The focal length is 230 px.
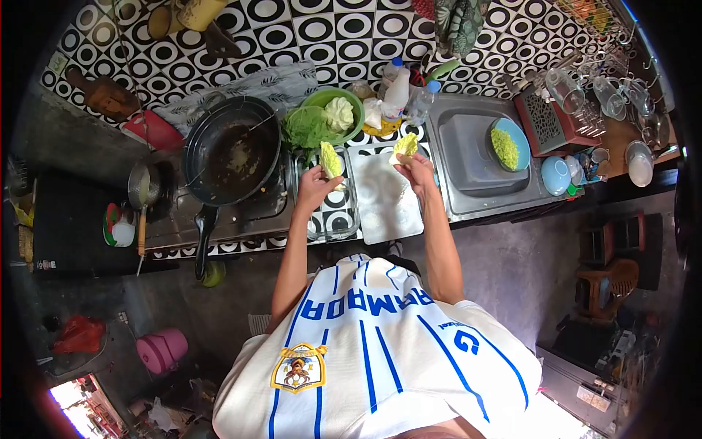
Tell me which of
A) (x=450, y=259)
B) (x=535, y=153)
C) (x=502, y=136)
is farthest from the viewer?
(x=535, y=153)

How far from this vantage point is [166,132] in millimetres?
668

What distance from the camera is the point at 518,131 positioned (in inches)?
25.49

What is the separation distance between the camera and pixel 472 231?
5.248ft

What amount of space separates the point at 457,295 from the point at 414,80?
627 mm

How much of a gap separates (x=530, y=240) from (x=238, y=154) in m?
2.310

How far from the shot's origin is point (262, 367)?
0.671 feet

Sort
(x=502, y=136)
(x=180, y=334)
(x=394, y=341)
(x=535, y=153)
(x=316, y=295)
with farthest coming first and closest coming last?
(x=180, y=334) > (x=535, y=153) > (x=502, y=136) > (x=316, y=295) > (x=394, y=341)

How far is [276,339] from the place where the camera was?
262 millimetres

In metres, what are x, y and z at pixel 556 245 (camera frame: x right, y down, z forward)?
(2.407, 0.383, 1.749)

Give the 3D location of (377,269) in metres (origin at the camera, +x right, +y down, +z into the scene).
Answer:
(0.062, 0.124, 0.480)

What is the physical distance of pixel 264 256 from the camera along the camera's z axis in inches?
61.07

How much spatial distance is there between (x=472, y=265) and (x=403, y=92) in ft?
4.889

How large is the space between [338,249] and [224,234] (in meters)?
0.872

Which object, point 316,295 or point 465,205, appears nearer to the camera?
point 316,295

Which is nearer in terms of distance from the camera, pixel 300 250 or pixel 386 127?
pixel 300 250

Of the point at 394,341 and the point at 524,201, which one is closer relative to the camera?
the point at 394,341

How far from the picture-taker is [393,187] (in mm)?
733

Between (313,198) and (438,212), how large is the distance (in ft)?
0.959

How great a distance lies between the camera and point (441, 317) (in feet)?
0.912

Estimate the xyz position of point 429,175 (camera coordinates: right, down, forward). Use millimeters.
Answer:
(189, -87, 508)

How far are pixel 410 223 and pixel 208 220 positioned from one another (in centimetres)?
60.0

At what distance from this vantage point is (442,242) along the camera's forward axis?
0.475m
